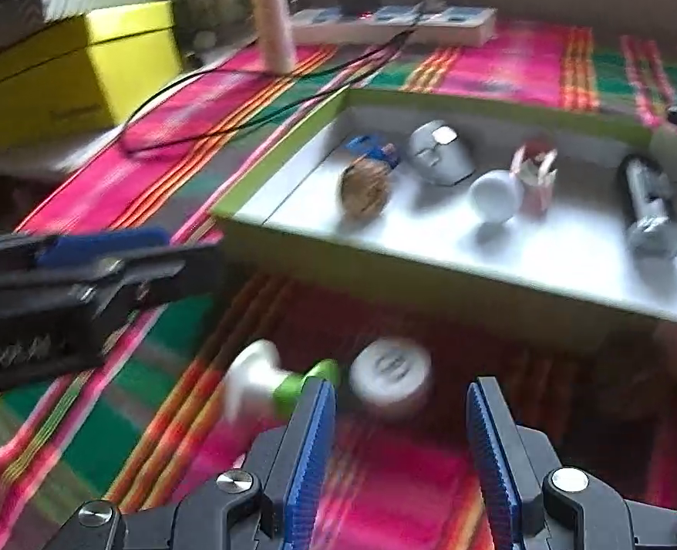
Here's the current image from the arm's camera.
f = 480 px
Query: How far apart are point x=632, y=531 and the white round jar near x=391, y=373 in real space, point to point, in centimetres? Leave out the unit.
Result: 11.2
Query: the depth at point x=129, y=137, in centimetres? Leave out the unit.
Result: 41.1
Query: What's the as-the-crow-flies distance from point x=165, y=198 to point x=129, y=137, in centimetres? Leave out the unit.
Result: 14.4
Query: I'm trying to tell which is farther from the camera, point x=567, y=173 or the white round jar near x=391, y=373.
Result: point x=567, y=173
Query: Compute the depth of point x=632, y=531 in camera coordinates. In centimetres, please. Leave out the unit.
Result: 5.7
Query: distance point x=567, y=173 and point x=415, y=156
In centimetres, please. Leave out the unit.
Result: 9.2
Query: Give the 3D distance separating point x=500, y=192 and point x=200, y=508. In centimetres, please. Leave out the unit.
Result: 19.9
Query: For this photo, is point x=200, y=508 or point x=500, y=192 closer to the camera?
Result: point x=200, y=508
